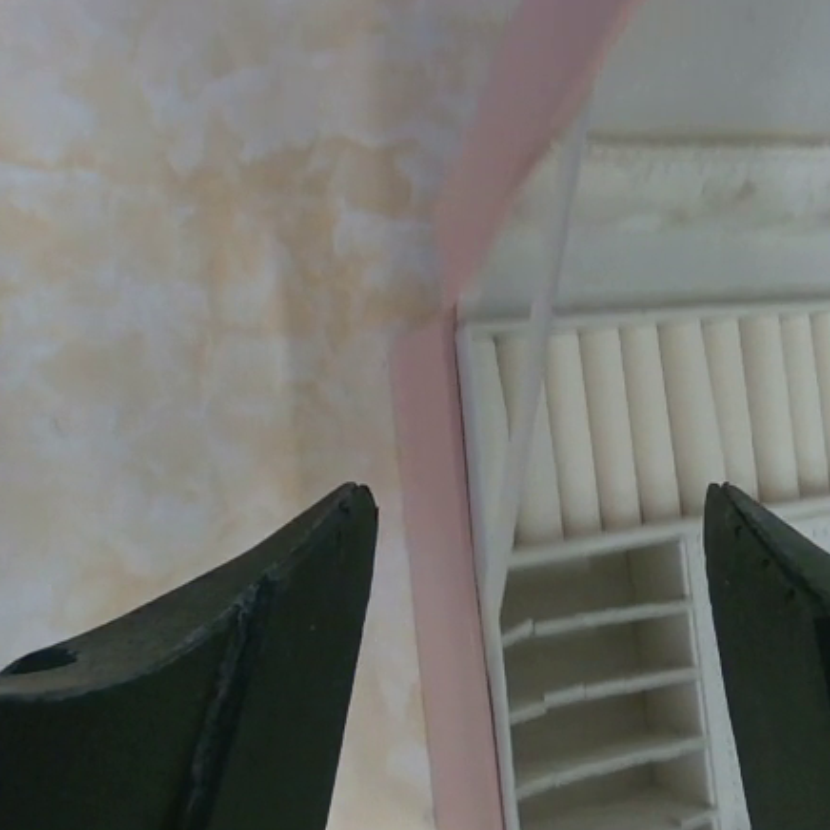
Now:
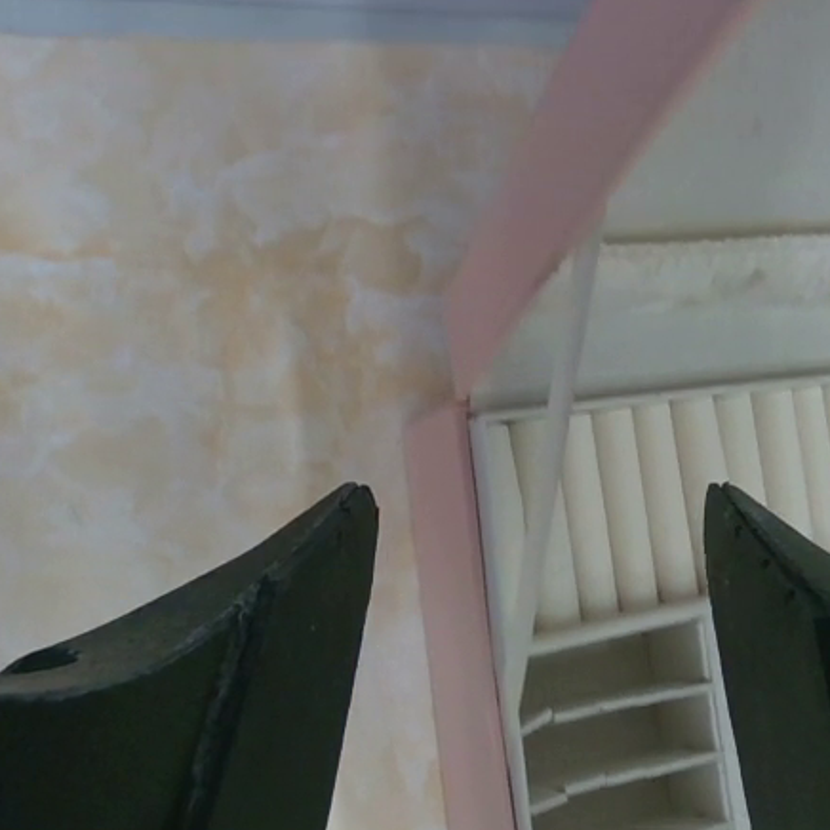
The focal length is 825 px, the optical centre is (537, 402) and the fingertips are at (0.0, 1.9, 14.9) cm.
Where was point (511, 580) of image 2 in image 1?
[494, 491]
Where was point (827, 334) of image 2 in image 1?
[815, 260]
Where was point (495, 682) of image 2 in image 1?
[477, 597]
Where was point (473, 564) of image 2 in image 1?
[457, 481]
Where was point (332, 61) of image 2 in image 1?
out of view
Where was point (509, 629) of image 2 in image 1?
[490, 539]
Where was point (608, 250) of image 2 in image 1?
[595, 151]
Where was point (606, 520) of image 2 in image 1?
[590, 438]
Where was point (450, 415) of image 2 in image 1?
[436, 331]
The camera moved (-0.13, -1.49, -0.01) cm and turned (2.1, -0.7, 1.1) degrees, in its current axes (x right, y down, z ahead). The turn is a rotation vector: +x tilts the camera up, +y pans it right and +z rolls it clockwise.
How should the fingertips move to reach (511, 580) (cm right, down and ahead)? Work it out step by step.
Same point in image 1: (494, 491)
Lens distortion: small
Without the rotation = (494, 491) rotated by (-2.1, 0.7, -1.1) degrees = (506, 522)
Parallax in y = 522 - 580 = -58 px
Pixels from centre = 522 - 402 = 120 px
Depth = (focal length * move down - pixels from centre * move ahead) / parallax = (825 * (-1.49) - 120 * (-0.01)) / (-58) = (-1229.25 - (-1.2)) / (-58) = -1228.05 / (-58) = 21.2 cm
Right of the camera = (x - centre x) * depth / focal length = (511 - 537) * 21.2 / 825 = -0.7 cm
Down from the camera = (y - centre y) * depth / focal length = (580 - 402) * 21.2 / 825 = 4.6 cm
From the fingertips = (right, down, depth) - fingertips = (-0.7, 4.6, 21.2) - (0.0, 1.9, 14.9) = (-0.7, 2.7, 6.3) cm
Between the fingers? no
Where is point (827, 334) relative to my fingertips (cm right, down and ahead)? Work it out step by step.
Same point in image 1: (815, 260)
Lens distortion: small
Without the rotation = (815, 260) rotated by (-2.1, 0.7, -1.1) degrees = (822, 285)
Parallax in y = 285 - 334 = -49 px
Pixels from centre = 285 - 402 = -117 px
Depth = (focal length * move down - pixels from centre * move ahead) / parallax = (825 * (-1.49) - (-117) * (-0.01)) / (-49) = (-1229.25 - 1.17) / (-49) = -1230.42 / (-49) = 25.1 cm
Right of the camera = (x - centre x) * depth / focal length = (827 - 537) * 25.1 / 825 = 8.8 cm
Down from the camera = (y - centre y) * depth / focal length = (334 - 402) * 25.1 / 825 = -2.1 cm
From the fingertips = (right, down, depth) - fingertips = (8.8, -2.1, 25.1) - (0.0, 1.9, 14.9) = (8.8, -4.0, 10.2) cm
Between the fingers? no
